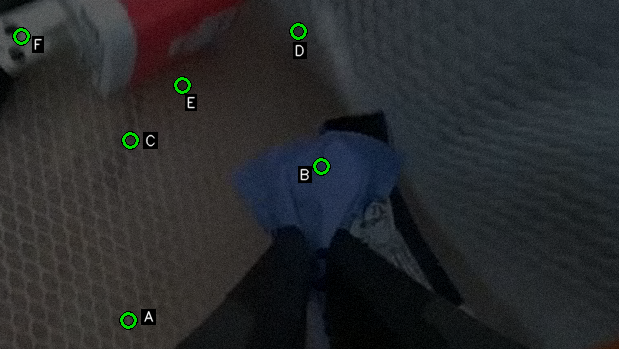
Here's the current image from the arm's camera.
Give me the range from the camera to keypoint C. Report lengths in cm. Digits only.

13.1

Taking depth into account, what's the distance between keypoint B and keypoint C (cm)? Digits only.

5.4

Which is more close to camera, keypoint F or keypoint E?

keypoint F

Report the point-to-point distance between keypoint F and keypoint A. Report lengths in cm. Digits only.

7.0

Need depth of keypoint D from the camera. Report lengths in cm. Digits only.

15.1

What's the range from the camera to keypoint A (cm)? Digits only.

12.1

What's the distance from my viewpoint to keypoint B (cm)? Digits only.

10.7

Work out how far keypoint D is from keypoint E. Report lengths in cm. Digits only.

3.7

